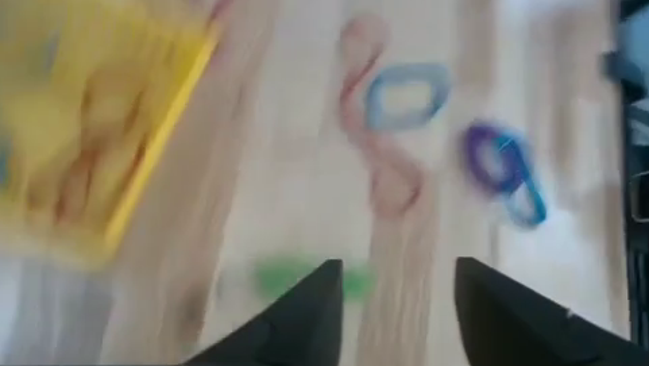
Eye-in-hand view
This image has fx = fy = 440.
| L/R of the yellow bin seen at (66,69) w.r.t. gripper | left |
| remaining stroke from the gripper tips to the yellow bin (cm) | 13.6 |
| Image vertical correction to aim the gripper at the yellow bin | up |
